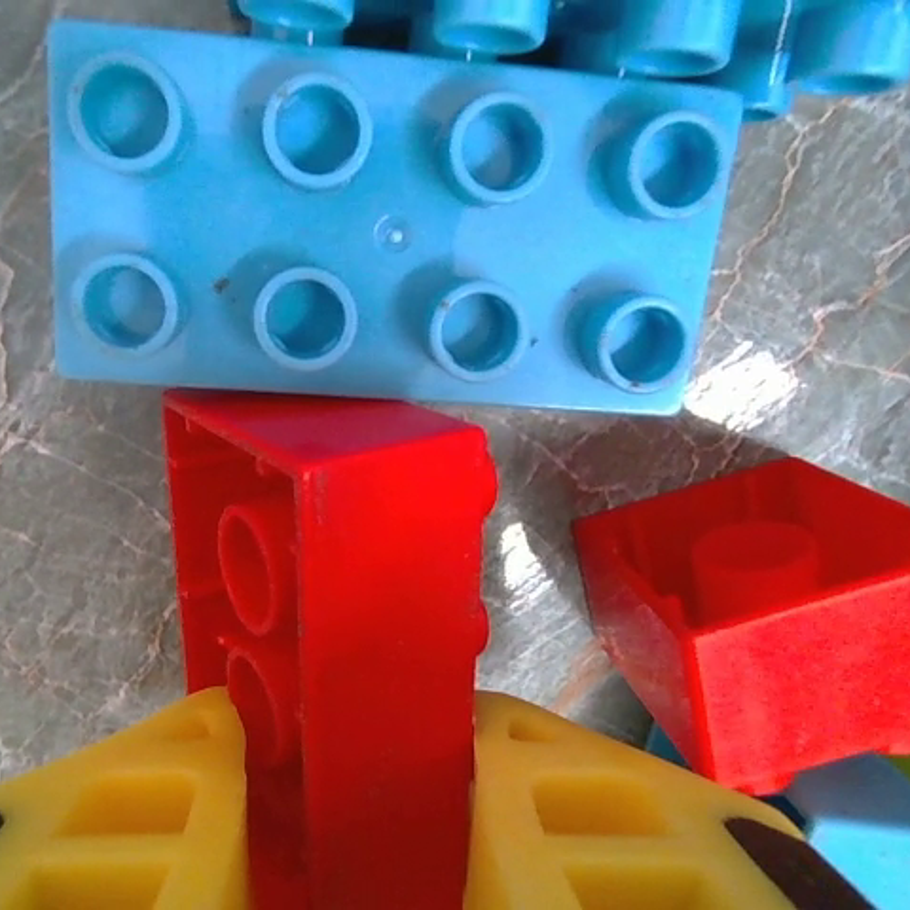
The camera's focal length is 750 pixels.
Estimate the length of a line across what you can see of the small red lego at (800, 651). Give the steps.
Real size ≈ 3.7 cm
Edge pixels: (748, 471), (832, 759)
Apparent size = sqrt((832 - 748)^2 + (759 - 471)^2) = 300 px
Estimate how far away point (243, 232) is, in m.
0.069
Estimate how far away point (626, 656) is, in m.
0.093
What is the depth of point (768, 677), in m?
0.073
